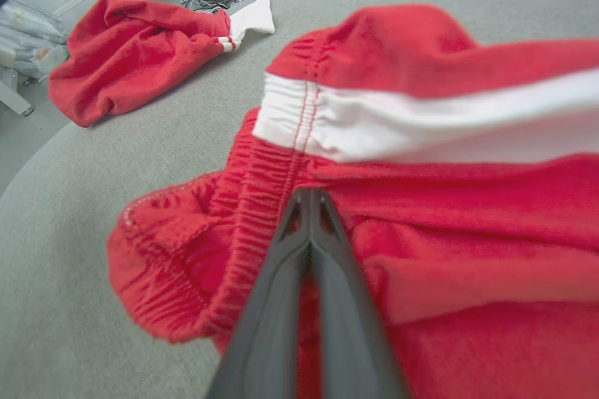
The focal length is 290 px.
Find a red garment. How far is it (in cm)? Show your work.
Pixel: (143, 42)
Edges: (51, 99), (186, 9)
Size in the image = sqrt((186 - 51)^2 + (99 - 9)^2) = 162 px
Real size: about 15.4 cm
Distance from the camera = focal length * real size / size in the image = 290 * 15.4 / 162 = 27.6 cm
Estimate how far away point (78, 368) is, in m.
0.13
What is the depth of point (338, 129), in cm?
9.4
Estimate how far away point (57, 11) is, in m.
2.15
